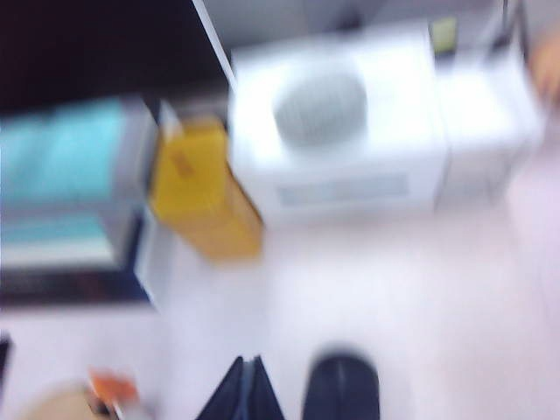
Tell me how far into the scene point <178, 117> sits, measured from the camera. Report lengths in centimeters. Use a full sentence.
Relative to the camera, point <178, 117> sits at a depth of 44.1 centimeters.
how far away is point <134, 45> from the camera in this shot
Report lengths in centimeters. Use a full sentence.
From where the picture was taken, point <134, 45> is about 24.5 centimeters away.
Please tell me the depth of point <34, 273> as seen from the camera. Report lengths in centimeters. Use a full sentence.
Point <34, 273> has a depth from the camera of 39.8 centimeters.
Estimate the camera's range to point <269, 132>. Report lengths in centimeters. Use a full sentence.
In this image, the depth of point <269, 132> is roughly 32.6 centimeters.
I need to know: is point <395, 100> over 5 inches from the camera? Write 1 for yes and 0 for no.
1
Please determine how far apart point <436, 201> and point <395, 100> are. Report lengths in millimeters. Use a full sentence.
The distance from point <436, 201> to point <395, 100> is 133 millimeters.
